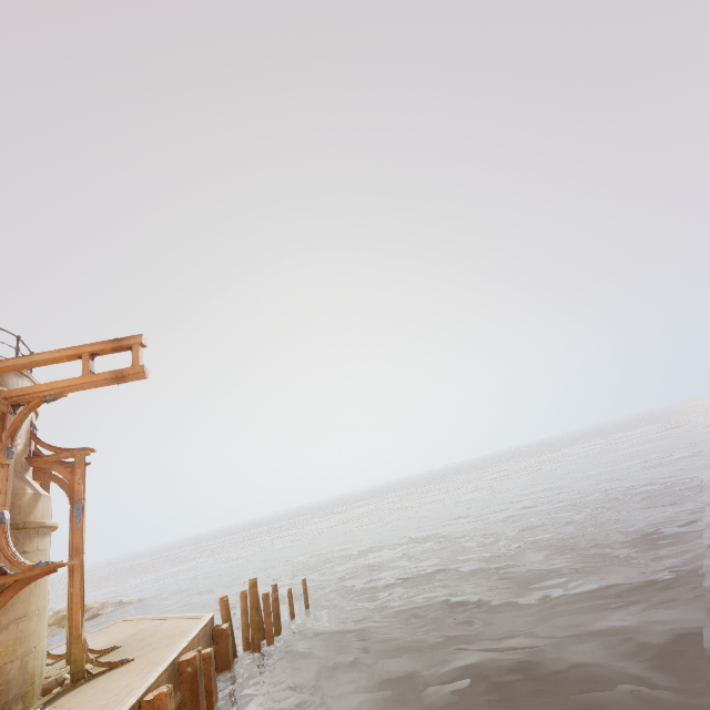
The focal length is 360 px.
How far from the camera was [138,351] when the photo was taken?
7809 mm

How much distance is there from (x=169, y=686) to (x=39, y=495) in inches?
201

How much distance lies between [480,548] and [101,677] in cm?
1764

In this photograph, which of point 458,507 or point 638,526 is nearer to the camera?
point 638,526

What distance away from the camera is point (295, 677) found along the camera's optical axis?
10.7 meters

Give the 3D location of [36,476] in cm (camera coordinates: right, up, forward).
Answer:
(-868, -331, 966)

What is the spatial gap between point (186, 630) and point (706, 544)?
1668 cm

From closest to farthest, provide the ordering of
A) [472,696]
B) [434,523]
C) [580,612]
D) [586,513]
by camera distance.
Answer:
[472,696] → [580,612] → [586,513] → [434,523]

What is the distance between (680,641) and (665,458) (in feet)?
112

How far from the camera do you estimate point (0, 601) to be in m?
6.02

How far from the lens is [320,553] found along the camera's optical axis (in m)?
33.9

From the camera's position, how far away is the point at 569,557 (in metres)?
14.4

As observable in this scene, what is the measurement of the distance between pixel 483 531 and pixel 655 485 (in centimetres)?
1165

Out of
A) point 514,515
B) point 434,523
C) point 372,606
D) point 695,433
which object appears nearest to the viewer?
point 372,606

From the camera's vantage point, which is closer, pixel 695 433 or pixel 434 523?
pixel 434 523

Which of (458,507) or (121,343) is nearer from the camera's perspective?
(121,343)

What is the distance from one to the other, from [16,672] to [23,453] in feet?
14.3

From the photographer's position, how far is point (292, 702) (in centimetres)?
938

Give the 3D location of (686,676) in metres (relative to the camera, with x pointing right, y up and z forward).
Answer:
(6.18, -5.99, 6.62)

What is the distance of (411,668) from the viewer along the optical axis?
9461 millimetres

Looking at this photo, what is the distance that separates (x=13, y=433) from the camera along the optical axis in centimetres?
701

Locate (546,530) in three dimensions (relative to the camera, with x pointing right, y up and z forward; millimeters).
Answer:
(10512, -9659, 19500)

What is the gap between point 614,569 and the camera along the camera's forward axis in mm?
12125
